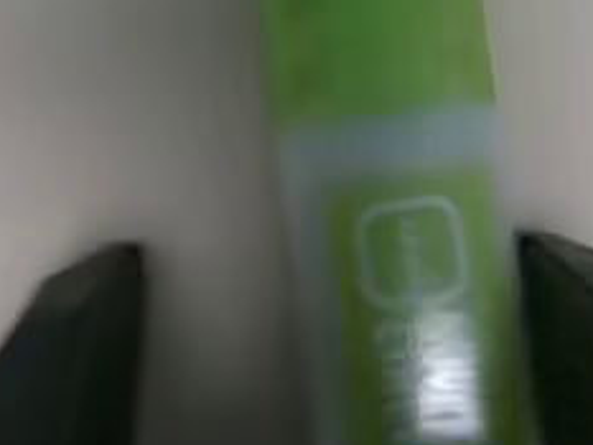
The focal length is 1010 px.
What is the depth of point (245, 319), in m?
0.13
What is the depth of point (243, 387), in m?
0.12
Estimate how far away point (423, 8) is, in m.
0.12
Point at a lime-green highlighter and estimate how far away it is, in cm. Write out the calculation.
Position in the image: (388, 136)
Endpoints: (290, 257), (507, 230)
Apparent span = sqrt((507 - 290)^2 + (257 - 230)^2) = 219 px
Real span: about 2.5 cm
Depth = focal length * real span / apparent span = 1010 * 2.5 / 219 = 11.5 cm
